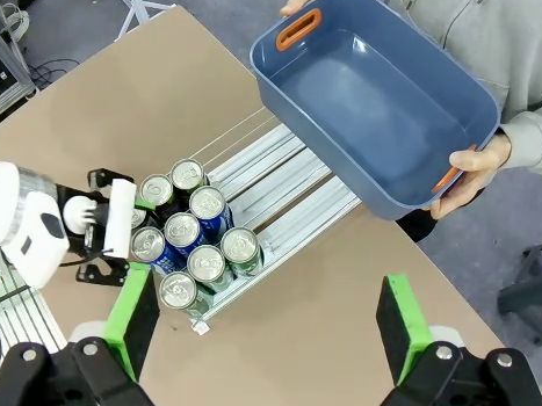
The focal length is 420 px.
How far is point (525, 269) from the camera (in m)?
1.438
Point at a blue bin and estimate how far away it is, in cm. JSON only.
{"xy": [375, 98], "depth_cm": 57.8}
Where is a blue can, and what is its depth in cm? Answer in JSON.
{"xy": [208, 204], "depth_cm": 59.5}
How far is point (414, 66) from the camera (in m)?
0.549
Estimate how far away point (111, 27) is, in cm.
212.2
